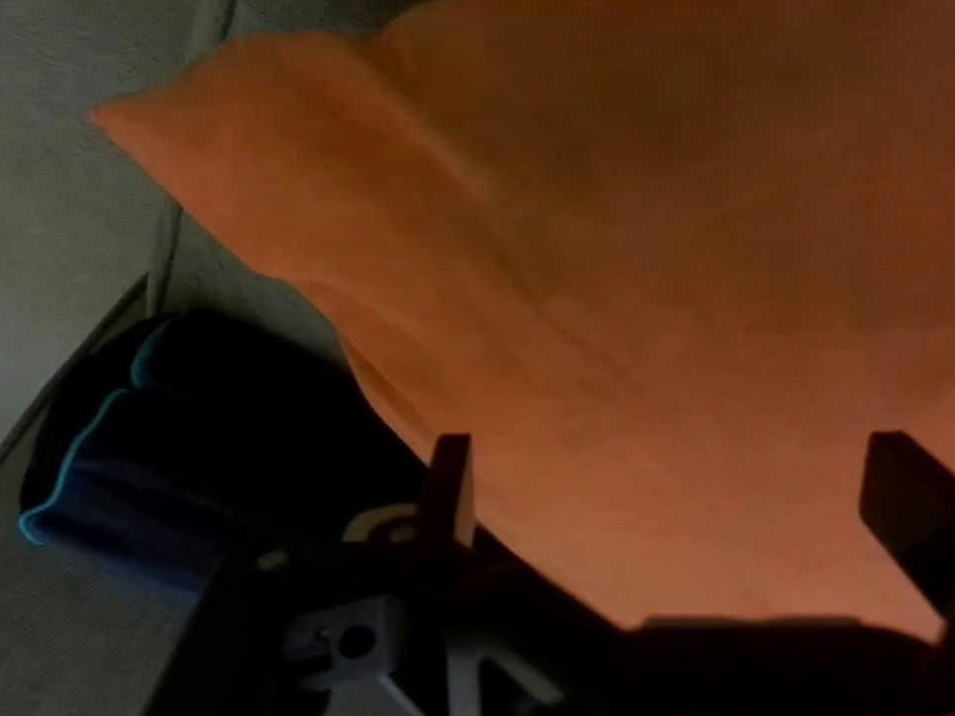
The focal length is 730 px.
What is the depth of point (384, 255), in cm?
19.4
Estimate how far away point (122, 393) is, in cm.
43.7
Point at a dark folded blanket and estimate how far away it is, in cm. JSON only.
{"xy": [192, 468], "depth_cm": 42.7}
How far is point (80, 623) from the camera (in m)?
0.512
